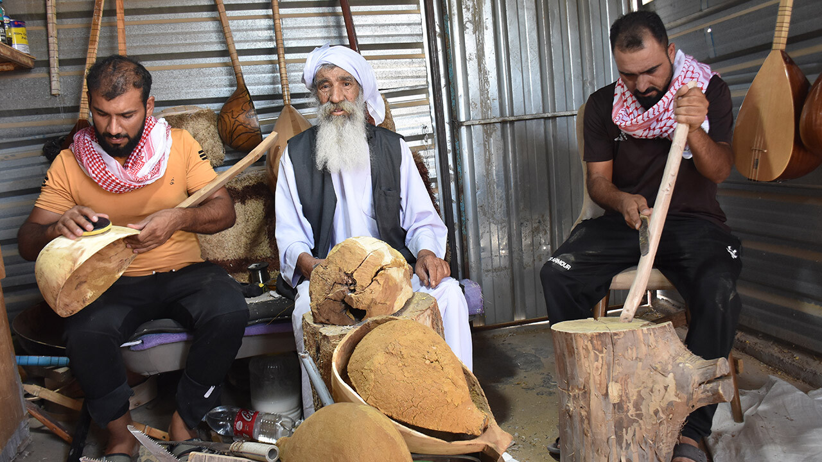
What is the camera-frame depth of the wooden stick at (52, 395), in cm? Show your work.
Edges: (23, 386), (82, 406)
True size across the line of sight ~ 33.9 cm
Size in pixels = sqrt((82 - 23)**2 + (406 - 386)**2) = 62 px
Focal length ~ 570 px
Depth = focal length * true size / size in pixels = 570 * 33.9 / 62 = 311.7 cm
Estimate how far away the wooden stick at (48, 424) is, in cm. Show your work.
Edges: (24, 403), (72, 439)
True size across the line of sight ~ 32.2 cm
Size in pixels = sqrt((72 - 24)**2 + (439 - 403)**2) = 60 px
Depth = focal length * true size / size in pixels = 570 * 32.2 / 60 = 305.9 cm
